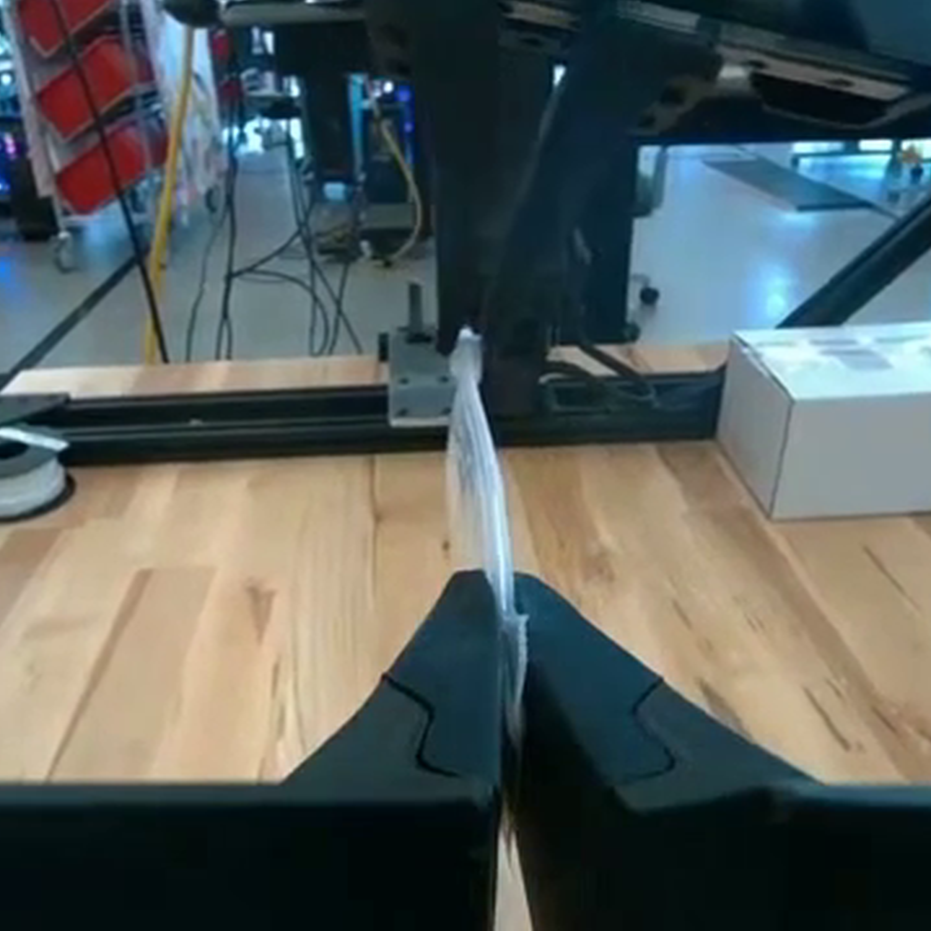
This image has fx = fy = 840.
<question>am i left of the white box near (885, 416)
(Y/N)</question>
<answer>Y</answer>
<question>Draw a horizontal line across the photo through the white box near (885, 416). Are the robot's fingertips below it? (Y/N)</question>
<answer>Y</answer>
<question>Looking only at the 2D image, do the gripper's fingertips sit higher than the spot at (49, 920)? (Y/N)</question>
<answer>Y</answer>
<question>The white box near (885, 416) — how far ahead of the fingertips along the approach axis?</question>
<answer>34.4 centimeters</answer>
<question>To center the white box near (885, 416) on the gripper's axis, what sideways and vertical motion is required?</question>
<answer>right by 24.2 centimeters and down by 7.1 centimeters</answer>
